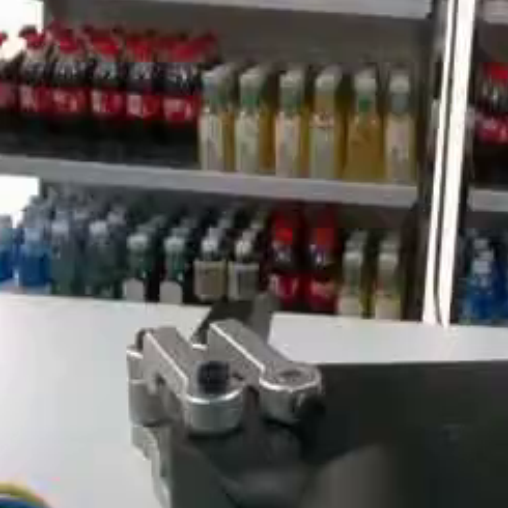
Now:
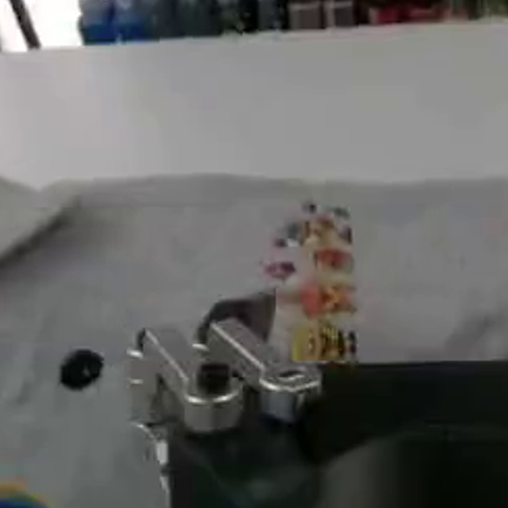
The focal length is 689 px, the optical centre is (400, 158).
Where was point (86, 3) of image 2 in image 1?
out of view
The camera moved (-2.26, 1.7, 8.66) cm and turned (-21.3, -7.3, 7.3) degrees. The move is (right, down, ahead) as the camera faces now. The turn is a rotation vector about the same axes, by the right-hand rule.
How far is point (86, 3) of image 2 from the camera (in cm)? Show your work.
In image 1: out of view, so can't triangulate
Depth: about 136.3 cm
